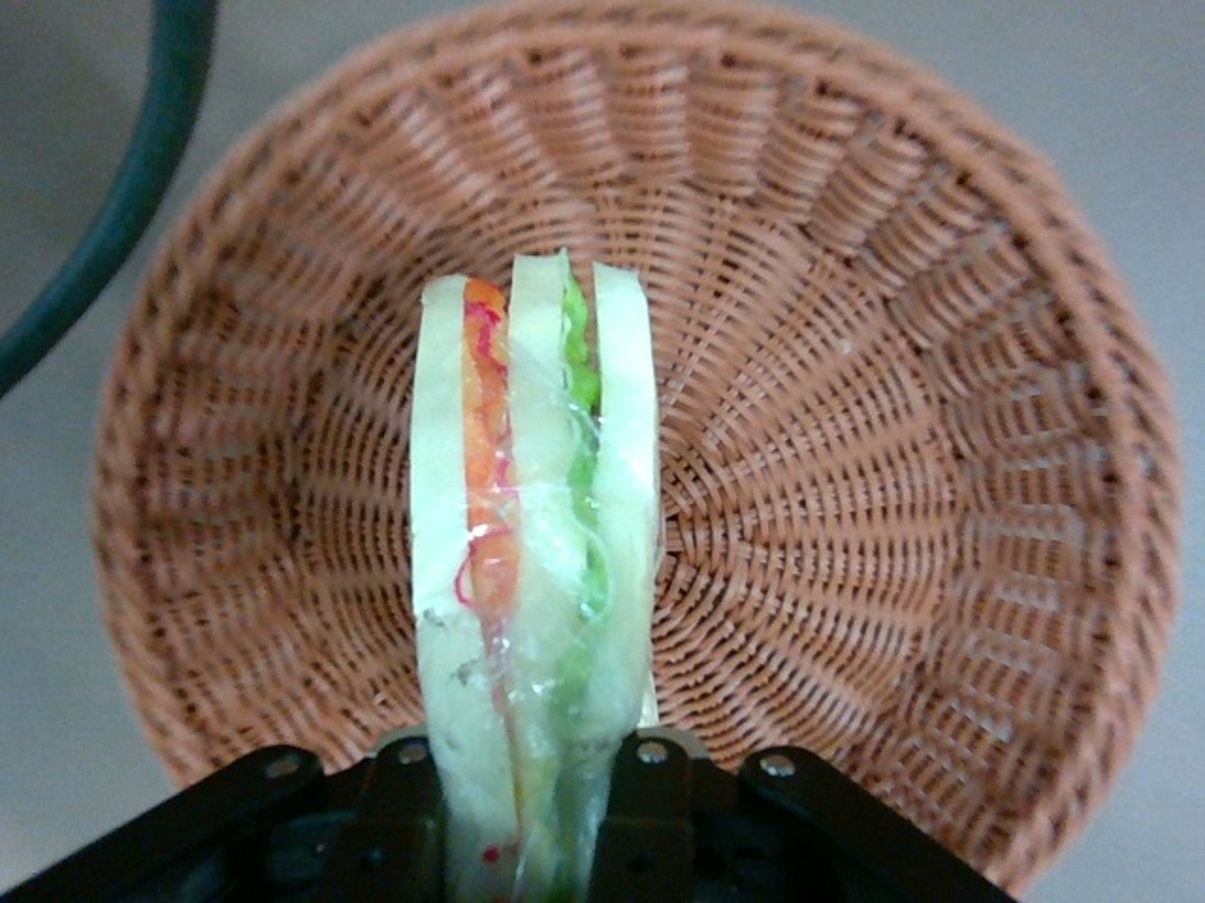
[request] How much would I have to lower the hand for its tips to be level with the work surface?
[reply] 3.6 inches
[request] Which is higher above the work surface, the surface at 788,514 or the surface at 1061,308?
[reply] the surface at 1061,308
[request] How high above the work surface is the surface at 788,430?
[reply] 0.7 inches
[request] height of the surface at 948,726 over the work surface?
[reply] 1.2 inches
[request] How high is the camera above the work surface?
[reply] 9.6 inches
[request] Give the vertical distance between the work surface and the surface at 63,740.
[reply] 0.0 inches
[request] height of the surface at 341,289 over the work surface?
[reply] 0.8 inches
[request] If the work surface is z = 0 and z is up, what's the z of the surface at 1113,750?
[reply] 2.4 inches
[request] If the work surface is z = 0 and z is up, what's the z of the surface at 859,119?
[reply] 2.0 inches
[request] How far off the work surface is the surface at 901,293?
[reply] 0.8 inches
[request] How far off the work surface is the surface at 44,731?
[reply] 0.0 inches
